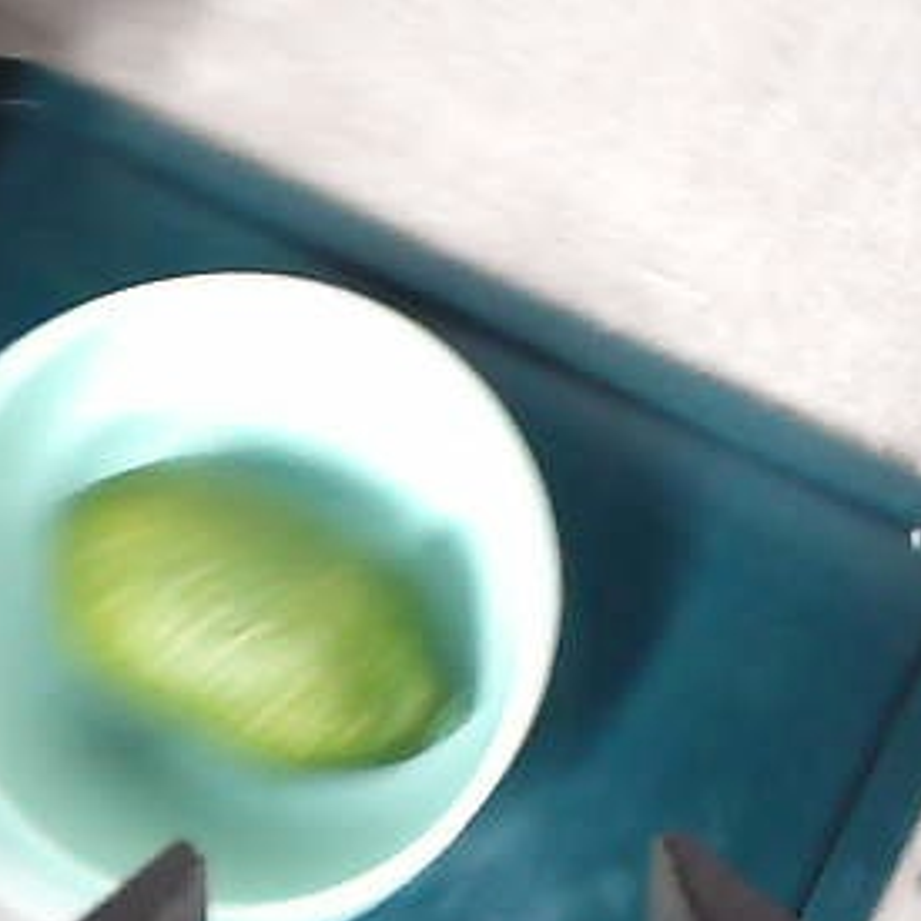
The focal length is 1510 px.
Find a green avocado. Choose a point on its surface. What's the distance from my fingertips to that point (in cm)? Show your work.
Where the fingertips would meet: at (433, 890), depth: about 12.3 cm
Green avocado: at (252, 614), depth: about 27.2 cm
Ahead = object depth - fingertip depth = 27.2 - 12.3 = 14.9 cm
Right of the fingertips: about -3.1 cm
Down from the fingertips: about -1.4 cm
Total distance = sqrt(ahead^2 + right^2 + down^2) = sqrt(14.9^2 + (-3.1)^2 + (-1.4)^2) = 15.3 cm
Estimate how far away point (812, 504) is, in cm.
31.4
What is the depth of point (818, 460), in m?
0.313
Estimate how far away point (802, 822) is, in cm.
30.3
